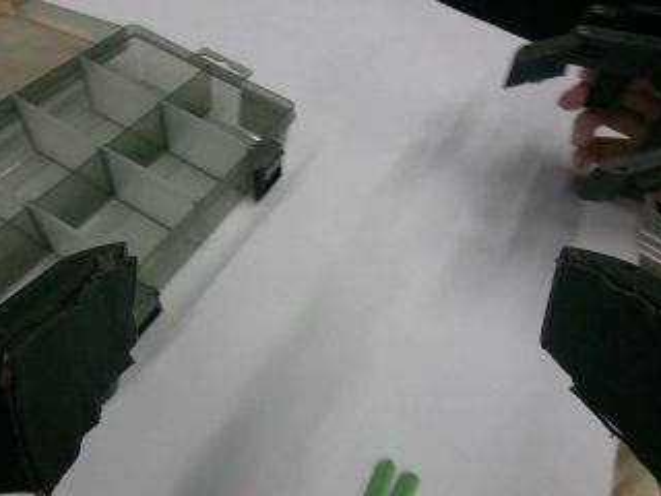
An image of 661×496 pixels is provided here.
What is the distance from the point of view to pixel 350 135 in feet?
1.095

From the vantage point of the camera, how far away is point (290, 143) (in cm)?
31.7

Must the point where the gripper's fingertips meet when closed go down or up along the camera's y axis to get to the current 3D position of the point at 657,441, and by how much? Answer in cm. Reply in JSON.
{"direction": "down", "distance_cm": 2.2}

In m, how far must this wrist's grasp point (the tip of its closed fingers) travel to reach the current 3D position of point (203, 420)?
0.133

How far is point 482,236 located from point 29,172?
0.289 meters

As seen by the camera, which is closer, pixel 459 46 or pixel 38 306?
pixel 38 306

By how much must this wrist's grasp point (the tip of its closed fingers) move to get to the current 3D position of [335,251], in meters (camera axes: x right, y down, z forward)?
(0.002, -0.006, 0.161)

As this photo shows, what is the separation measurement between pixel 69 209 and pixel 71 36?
16.4cm

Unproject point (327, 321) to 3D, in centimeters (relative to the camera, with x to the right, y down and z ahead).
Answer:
(-0.2, 4.0, 24.8)

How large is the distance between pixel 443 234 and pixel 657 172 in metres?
0.115

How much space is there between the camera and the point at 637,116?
303 mm

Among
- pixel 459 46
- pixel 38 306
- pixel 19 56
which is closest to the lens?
pixel 38 306

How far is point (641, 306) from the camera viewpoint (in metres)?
0.074

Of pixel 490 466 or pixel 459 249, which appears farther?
pixel 459 249

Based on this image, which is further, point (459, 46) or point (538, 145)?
point (459, 46)

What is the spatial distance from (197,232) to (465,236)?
0.173m

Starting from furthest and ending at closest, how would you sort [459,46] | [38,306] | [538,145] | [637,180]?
[459,46] → [538,145] → [637,180] → [38,306]

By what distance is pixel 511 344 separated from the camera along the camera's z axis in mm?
265

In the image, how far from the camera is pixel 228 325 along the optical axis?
0.769ft

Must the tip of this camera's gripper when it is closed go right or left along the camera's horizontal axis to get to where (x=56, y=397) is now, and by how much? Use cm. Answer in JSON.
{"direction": "left", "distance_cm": 4.1}

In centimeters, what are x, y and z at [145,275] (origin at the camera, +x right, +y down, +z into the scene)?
(-8.6, 1.3, 20.2)

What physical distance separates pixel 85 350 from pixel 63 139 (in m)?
0.219

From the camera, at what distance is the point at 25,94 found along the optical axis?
0.807 ft

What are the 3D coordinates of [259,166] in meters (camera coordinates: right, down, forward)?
(-0.042, -0.048, 0.259)

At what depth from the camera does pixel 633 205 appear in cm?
35.3

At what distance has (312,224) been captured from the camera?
28.2 centimetres
